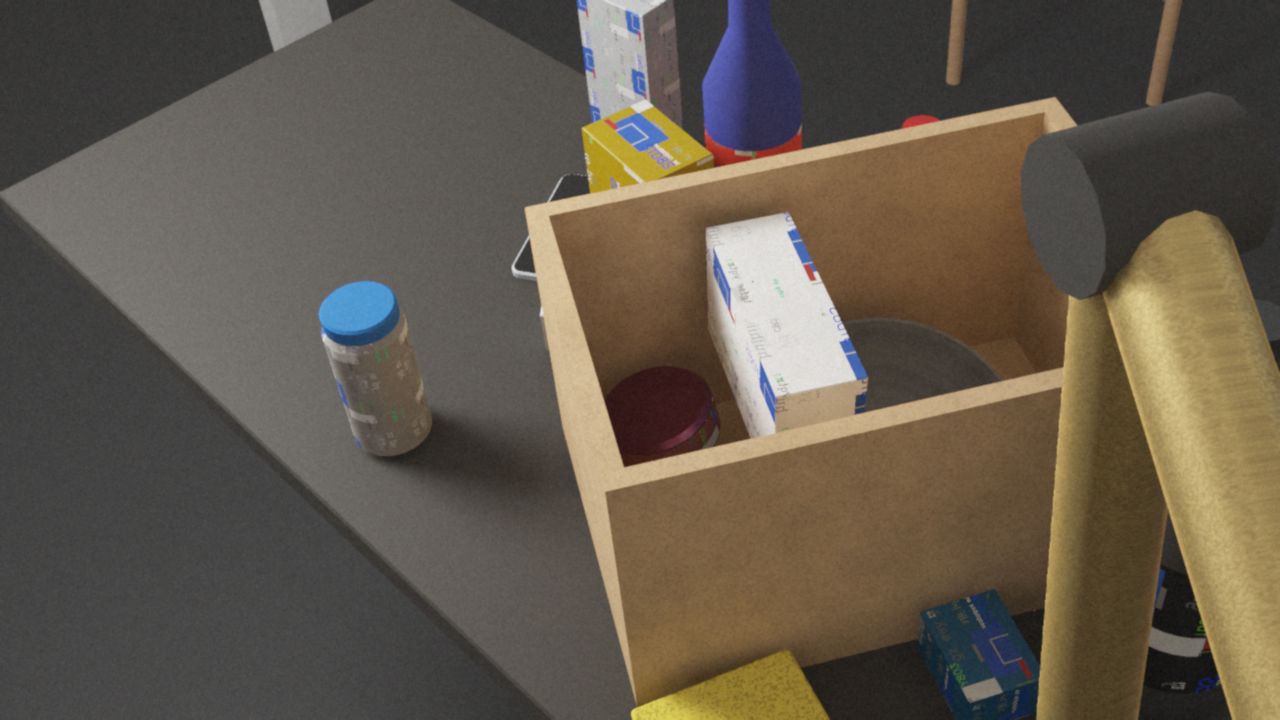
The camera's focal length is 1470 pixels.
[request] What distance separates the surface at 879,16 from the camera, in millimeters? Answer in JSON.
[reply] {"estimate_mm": 3098}
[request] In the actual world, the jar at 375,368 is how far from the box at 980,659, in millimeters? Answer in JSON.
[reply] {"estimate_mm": 467}
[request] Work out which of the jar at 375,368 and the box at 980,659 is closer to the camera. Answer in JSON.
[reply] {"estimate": "box"}
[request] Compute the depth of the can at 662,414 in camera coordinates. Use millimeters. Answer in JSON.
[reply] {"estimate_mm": 1040}
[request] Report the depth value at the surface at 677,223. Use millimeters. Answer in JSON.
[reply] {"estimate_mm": 1013}
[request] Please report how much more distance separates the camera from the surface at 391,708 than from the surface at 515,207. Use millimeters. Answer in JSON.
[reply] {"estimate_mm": 645}
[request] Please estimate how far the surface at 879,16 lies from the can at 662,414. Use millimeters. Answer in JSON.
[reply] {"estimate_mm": 2248}
